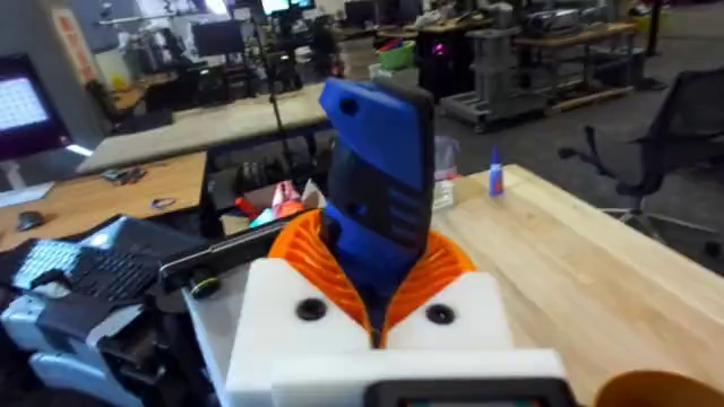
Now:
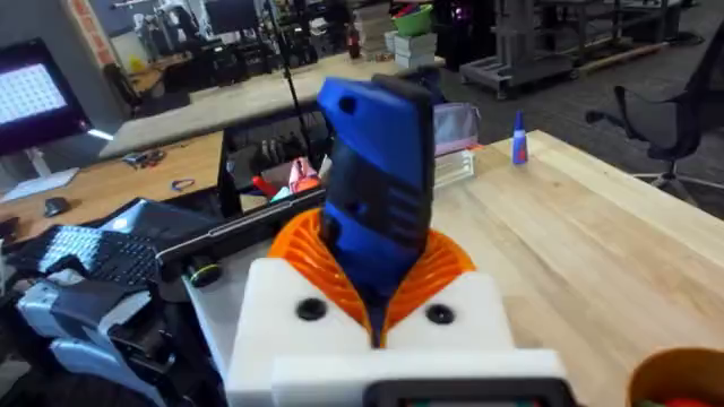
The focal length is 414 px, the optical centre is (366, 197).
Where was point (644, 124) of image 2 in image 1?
[612, 162]
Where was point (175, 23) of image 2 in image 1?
[161, 43]
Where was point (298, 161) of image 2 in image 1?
[281, 183]
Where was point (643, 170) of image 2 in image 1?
[611, 205]
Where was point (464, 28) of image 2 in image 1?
[445, 64]
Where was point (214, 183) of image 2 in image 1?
[196, 203]
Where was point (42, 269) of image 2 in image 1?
[18, 283]
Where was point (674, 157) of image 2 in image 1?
[641, 194]
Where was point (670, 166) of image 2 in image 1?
[637, 203]
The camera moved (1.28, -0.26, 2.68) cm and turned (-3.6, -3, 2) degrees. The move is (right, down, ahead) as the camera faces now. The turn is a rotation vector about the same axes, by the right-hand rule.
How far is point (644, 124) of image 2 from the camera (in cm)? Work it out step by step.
Match in image 1: (612, 162)
Lens distortion: small
With the camera's turn undone = (612, 162) rotated by (3.6, 3, -2) degrees = (643, 125)
Parallax in x = 643 - 644 = -1 px, too small to triangulate
Estimated depth ≈ 163.7 cm
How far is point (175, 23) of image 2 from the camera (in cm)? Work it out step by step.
Match in image 1: (161, 43)
Lens distortion: small
With the camera's turn undone = (161, 43) rotated by (3.6, 3, -2) degrees = (177, 24)
Parallax in x = 177 - 175 = 2 px, too small to triangulate
Estimated depth ≈ 406.8 cm
